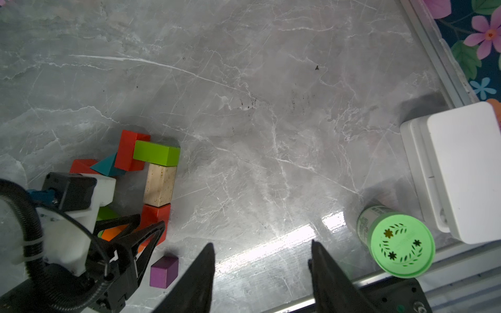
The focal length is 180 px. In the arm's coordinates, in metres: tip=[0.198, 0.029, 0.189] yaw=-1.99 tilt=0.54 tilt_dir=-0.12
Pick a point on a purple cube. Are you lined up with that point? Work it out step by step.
Purple cube: at (163, 271)
Going straight down, the gripper lands at: (276, 195)
Error right in the image ≈ -0.174 m
Error up in the image ≈ -0.111 m
Image right, in the arm's axes = (cos(yaw), sin(yaw)) = (cos(-1.99), sin(-1.99)) = (-0.407, -0.913)
Image up, in the arm's axes = (-sin(yaw), cos(yaw)) = (0.913, -0.407)
Move = error right * image right + error up * image up = -0.174 * (-0.407, -0.913) + (-0.111) * (0.913, -0.407) = (-0.031, 0.204) m
Target = tip + move = (0.198, 0.029) + (-0.031, 0.204) = (0.167, 0.233) m
Distance to move = sqrt((-0.031)^2 + 0.204^2) = 0.206 m
Lined up (within 0.02 m)? 0.206 >= 0.02, so no
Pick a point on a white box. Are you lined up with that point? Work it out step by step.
White box: at (461, 168)
Going straight down, the gripper lands at: (276, 195)
Error right in the image ≈ 0.213 m
Error up in the image ≈ 0.042 m
Image right, in the arm's axes = (cos(yaw), sin(yaw)) = (cos(-1.99), sin(-1.99)) = (-0.407, -0.913)
Image up, in the arm's axes = (-sin(yaw), cos(yaw)) = (0.913, -0.407)
Move = error right * image right + error up * image up = 0.213 * (-0.407, -0.913) + 0.042 * (0.913, -0.407) = (-0.048, -0.212) m
Target = tip + move = (0.198, 0.029) + (-0.048, -0.212) = (0.150, -0.183) m
Distance to move = sqrt((-0.048)^2 + (-0.212)^2) = 0.217 m
Lined up (within 0.02 m)? 0.217 >= 0.02, so no
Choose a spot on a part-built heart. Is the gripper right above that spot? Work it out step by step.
Part-built heart: at (127, 152)
Going straight down, the gripper lands at: (276, 195)
Error right in the image ≈ -0.241 m
Error up in the image ≈ 0.062 m
Image right, in the arm's axes = (cos(yaw), sin(yaw)) = (cos(-1.99), sin(-1.99)) = (-0.407, -0.913)
Image up, in the arm's axes = (-sin(yaw), cos(yaw)) = (0.913, -0.407)
Move = error right * image right + error up * image up = -0.241 * (-0.407, -0.913) + 0.062 * (0.913, -0.407) = (0.155, 0.195) m
Target = tip + move = (0.198, 0.029) + (0.155, 0.195) = (0.353, 0.224) m
Distance to move = sqrt(0.155^2 + 0.195^2) = 0.249 m
Lined up (within 0.02 m)? 0.249 >= 0.02, so no
